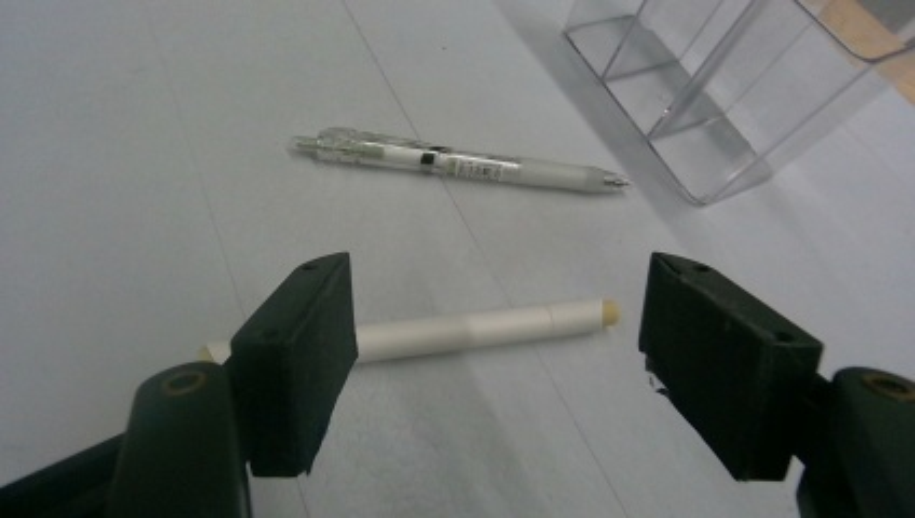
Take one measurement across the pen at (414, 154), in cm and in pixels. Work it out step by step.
Real size ≈ 14.7 cm
Opposite edges: (294, 139), (628, 182)
Size in the image = √((628 - 294)² + (182 - 139)²) = 337 px
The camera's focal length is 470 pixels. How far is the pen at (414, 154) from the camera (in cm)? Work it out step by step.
Distance from the camera = focal length · real size / size in the image = 470 · 14.7 / 337 = 20.5 cm
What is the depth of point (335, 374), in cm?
8.5
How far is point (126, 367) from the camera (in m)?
0.152
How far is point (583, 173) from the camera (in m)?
0.209
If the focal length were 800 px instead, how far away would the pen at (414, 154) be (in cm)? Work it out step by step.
Distance from the camera = focal length · real size / size in the image = 800 · 14.7 / 337 = 34.9 cm
